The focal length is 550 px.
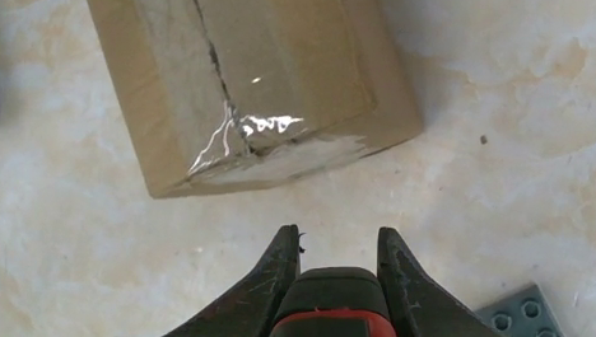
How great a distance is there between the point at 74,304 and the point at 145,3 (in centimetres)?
23.9

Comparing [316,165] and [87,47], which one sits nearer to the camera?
[316,165]

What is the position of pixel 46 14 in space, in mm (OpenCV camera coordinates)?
(-166, -103, 385)

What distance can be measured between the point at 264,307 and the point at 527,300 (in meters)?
0.214

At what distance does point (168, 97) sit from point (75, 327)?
0.232 metres

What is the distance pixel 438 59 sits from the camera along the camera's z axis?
291 mm

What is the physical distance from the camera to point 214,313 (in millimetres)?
90

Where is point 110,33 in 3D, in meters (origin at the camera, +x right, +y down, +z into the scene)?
(-0.072, -0.052, 0.221)

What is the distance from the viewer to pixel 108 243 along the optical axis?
0.366 meters

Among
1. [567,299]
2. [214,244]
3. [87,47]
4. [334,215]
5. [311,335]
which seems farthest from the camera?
[87,47]

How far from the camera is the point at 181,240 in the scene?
34.7cm

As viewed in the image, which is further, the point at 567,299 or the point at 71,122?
the point at 71,122

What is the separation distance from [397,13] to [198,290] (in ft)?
0.661

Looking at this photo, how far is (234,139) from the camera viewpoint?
7.69 inches

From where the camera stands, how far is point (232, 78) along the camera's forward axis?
0.645 ft

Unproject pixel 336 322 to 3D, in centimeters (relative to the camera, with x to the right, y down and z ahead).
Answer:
(0.6, 2.2, 8.0)

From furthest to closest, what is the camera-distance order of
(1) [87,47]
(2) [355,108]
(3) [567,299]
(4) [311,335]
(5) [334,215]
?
(1) [87,47]
(5) [334,215]
(3) [567,299]
(2) [355,108]
(4) [311,335]

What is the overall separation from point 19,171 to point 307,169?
8.74 inches

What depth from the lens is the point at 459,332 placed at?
7.8 cm

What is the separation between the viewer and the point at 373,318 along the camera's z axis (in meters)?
0.085

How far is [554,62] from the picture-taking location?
0.883 feet

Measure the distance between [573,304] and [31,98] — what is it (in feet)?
1.180
